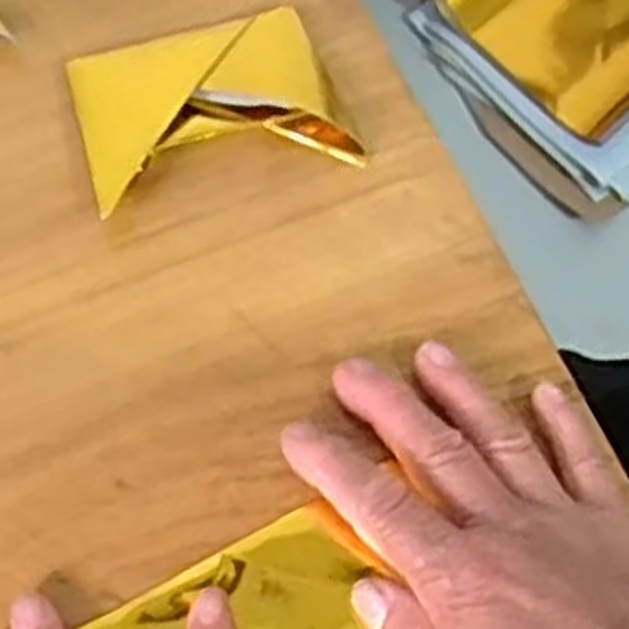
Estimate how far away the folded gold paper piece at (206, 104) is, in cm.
45.0
